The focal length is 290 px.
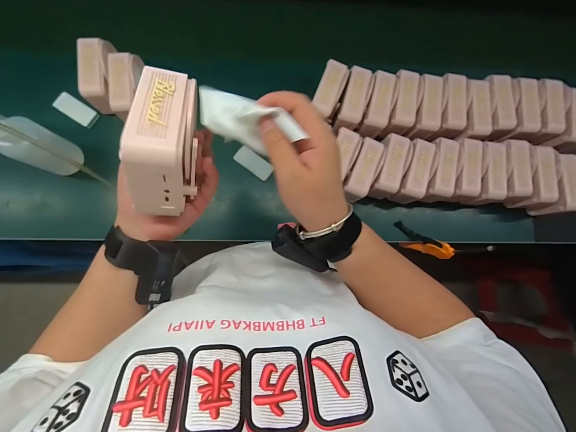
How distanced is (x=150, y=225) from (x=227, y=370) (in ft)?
0.597

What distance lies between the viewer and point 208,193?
0.328m

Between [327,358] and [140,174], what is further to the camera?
[140,174]

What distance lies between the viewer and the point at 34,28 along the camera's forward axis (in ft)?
3.295

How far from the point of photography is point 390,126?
61.4 centimetres

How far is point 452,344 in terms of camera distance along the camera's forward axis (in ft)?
0.924

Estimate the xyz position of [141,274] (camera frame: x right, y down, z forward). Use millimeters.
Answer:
(-152, 60, 296)

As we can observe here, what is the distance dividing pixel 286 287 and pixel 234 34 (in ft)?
3.144

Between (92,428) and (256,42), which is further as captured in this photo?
(256,42)

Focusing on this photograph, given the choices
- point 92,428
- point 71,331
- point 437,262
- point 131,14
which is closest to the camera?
point 92,428

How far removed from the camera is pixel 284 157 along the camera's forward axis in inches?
9.98

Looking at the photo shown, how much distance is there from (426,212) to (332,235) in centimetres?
50.4

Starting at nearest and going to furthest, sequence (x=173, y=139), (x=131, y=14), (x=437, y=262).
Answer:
1. (x=173, y=139)
2. (x=131, y=14)
3. (x=437, y=262)

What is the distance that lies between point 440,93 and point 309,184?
0.528 meters

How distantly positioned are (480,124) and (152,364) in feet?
2.369

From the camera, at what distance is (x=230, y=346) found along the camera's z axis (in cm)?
21.0

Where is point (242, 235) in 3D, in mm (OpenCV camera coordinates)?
(-113, 49, 717)

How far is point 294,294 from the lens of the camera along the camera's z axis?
290mm

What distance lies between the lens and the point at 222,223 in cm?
68.5

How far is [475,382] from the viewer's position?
25.2 centimetres

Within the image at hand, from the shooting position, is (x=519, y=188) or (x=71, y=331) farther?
(x=519, y=188)

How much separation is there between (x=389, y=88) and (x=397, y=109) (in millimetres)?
49

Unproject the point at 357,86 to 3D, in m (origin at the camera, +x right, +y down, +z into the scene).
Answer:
(0.147, -0.274, 0.602)
